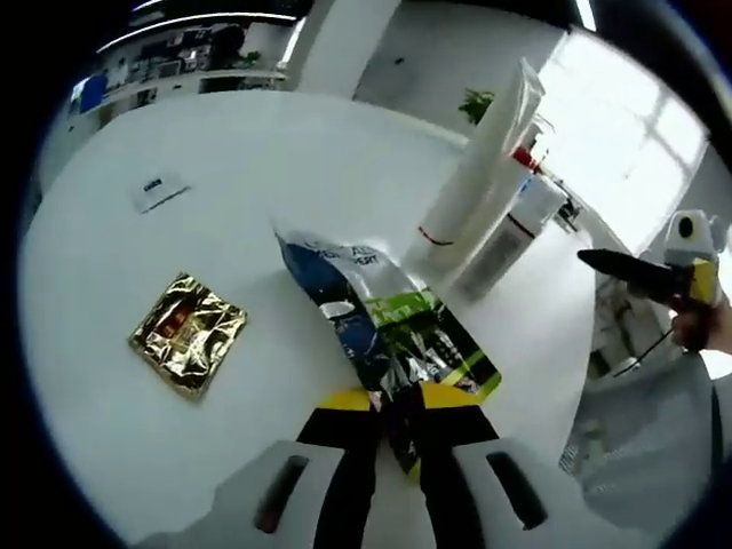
how far away is the gold packet at (189, 332) from the camera in this shot
In centimetres, please. 9.8 centimetres
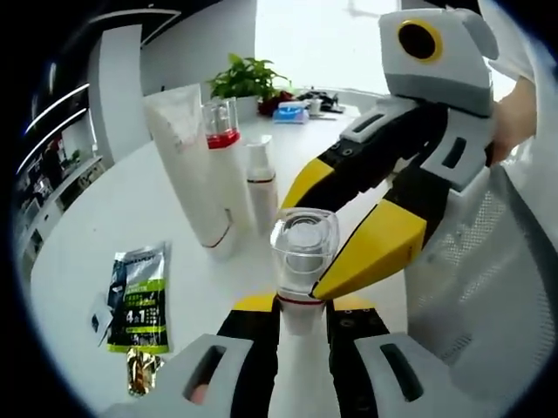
how far away is the surface at (175, 91) from the camera in this shot
In centimetres, please. 9.2 centimetres
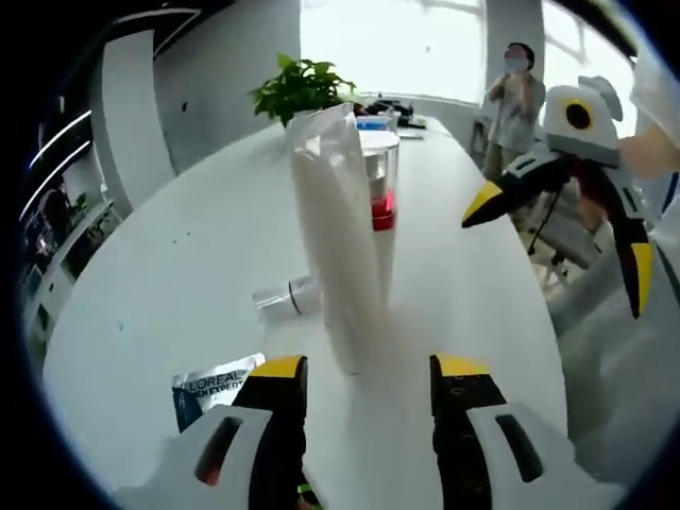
how far away is the surface at (252, 116) from the camera in this shot
In centimetres, please. 178.8 centimetres
